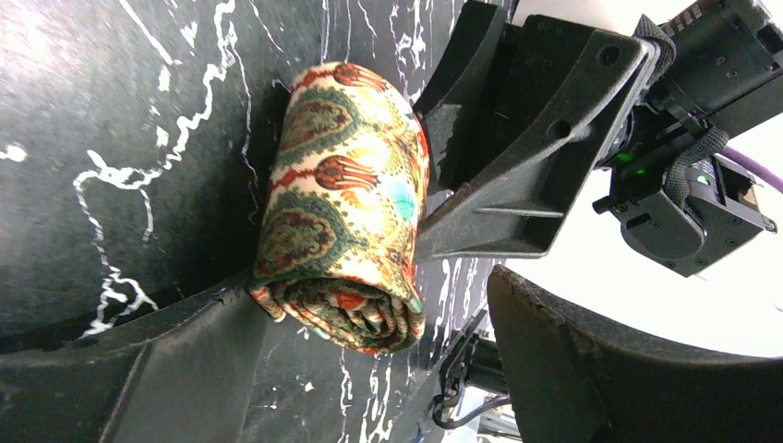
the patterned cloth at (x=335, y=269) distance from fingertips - 4.7 cm
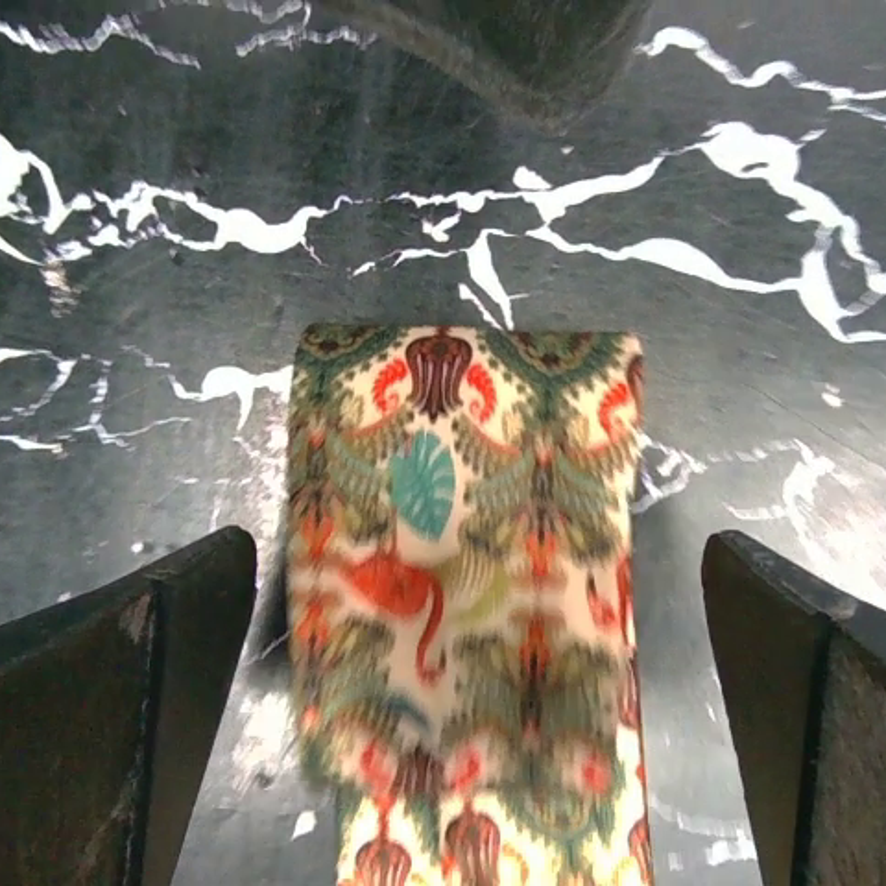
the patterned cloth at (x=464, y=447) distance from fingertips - 2.4 cm
